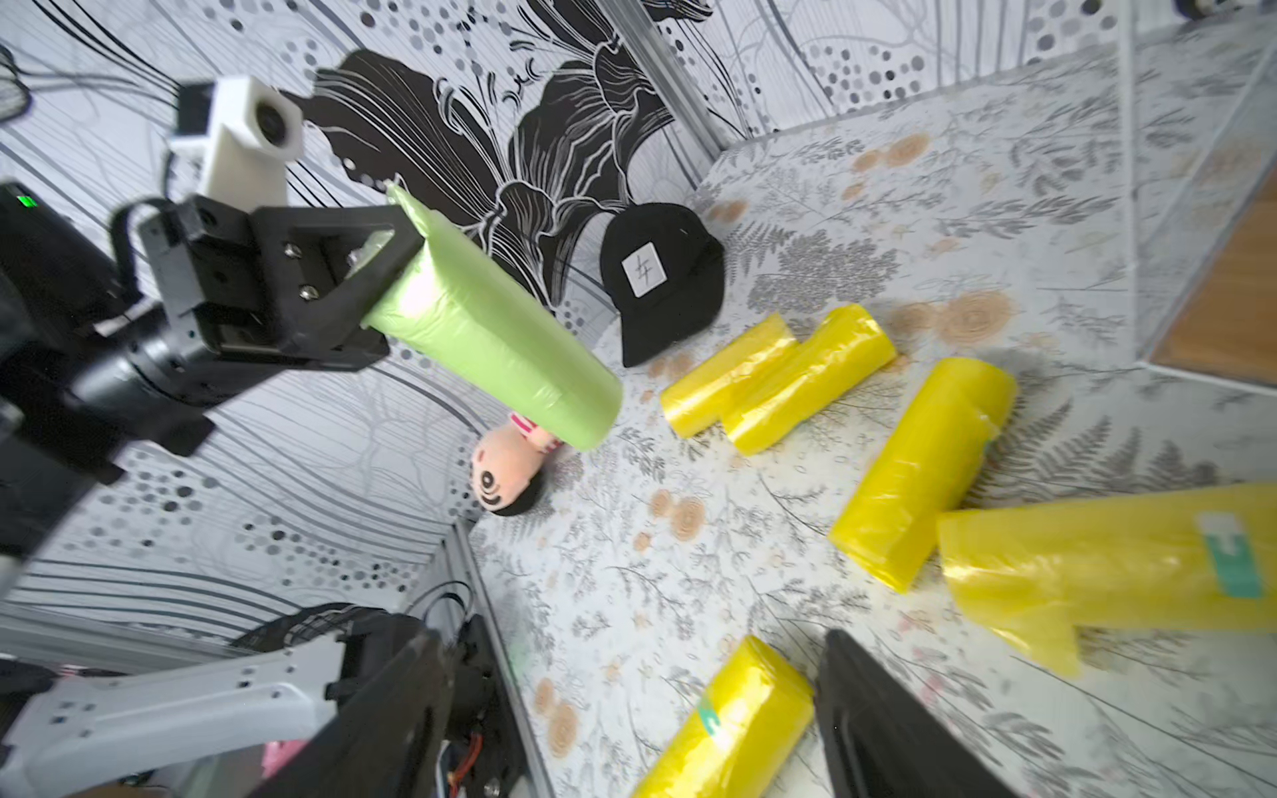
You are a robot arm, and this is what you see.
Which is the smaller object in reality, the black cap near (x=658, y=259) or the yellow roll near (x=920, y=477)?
yellow roll
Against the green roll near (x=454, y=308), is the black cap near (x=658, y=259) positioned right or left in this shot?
right
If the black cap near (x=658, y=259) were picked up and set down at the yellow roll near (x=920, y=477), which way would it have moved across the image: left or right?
right
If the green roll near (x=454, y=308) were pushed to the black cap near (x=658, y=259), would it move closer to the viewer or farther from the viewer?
farther
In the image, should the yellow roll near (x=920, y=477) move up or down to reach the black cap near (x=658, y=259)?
up
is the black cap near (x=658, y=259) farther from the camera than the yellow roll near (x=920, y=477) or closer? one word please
farther
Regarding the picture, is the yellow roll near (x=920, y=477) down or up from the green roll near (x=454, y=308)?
down
